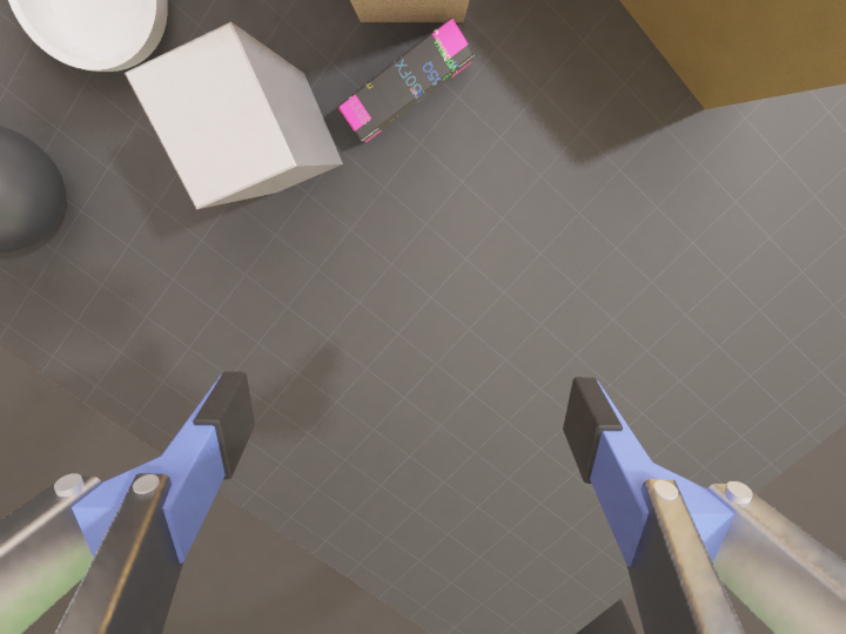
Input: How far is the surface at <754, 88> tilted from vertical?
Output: Approx. 0°
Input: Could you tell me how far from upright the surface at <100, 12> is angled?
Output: Approx. 90°
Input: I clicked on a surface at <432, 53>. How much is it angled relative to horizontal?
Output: Approx. 0°
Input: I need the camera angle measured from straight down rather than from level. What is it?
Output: Approx. 18°
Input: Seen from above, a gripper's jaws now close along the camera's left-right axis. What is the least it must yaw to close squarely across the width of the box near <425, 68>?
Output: Approx. 53°
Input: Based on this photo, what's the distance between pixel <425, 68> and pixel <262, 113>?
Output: Approx. 4 inches
